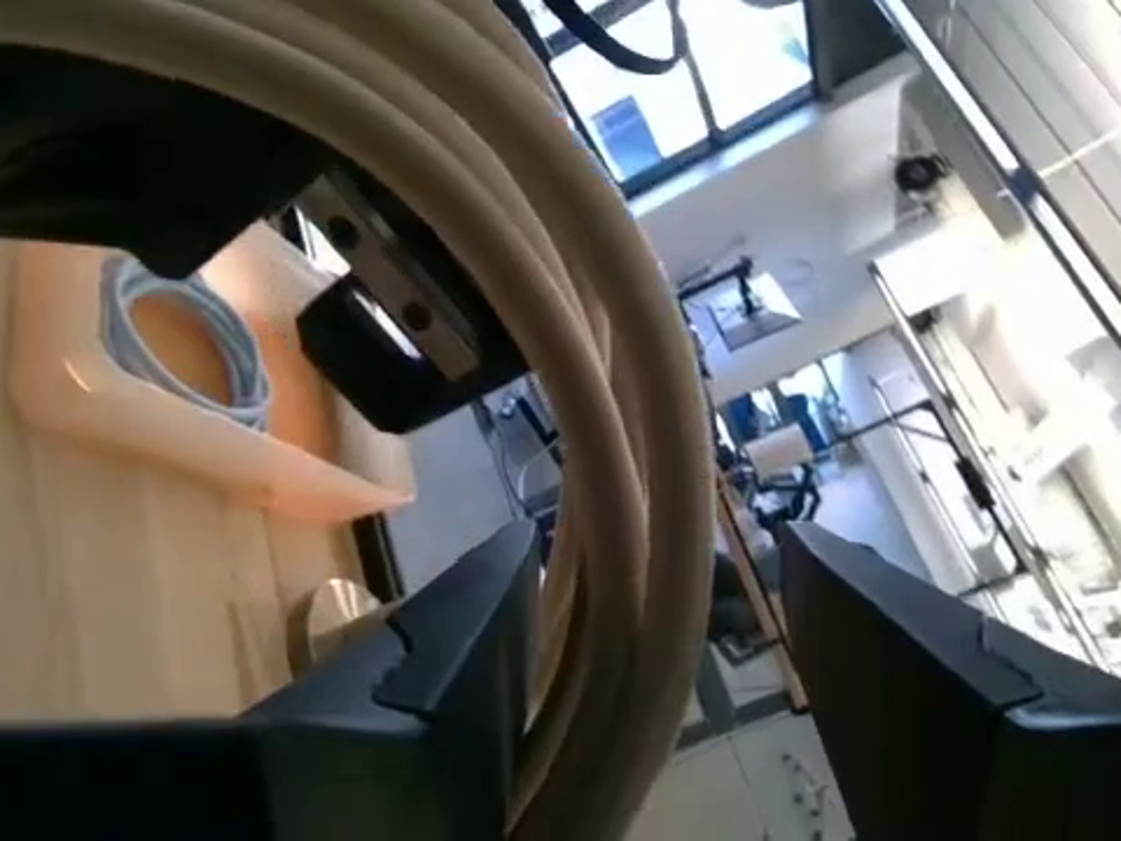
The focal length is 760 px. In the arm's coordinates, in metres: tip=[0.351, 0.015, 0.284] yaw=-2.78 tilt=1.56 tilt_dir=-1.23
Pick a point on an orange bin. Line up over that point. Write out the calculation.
Orange bin: pixel (145, 400)
Spot straight below the gripper: left of the picture
Offset right in the picture ≈ -0.057 m, after correcting for the viewing angle (in raw pixels, the point is right of the landing spot)
Offset up in the picture ≈ 0.253 m
Picture right, in the arm's axes = (cos(yaw), sin(yaw)) = (cos(-2.78), sin(-2.78)) = (-0.935, -0.354)
Picture up, in the arm's axes = (-sin(yaw), cos(yaw)) = (0.354, -0.935)
Move = offset right × picture right + offset up × picture up = -0.057 × (-0.935, -0.354) + 0.253 × (0.354, -0.935) = (0.143, -0.216) m
Goal = tip + move = (0.351, 0.015) + (0.143, -0.216) = (0.494, -0.201) m
Distance to move = √(0.143² + (-0.216)²) = 0.259 m
Lined up to begin with (within 0.02 m)? 0.259 ≥ 0.02, so no
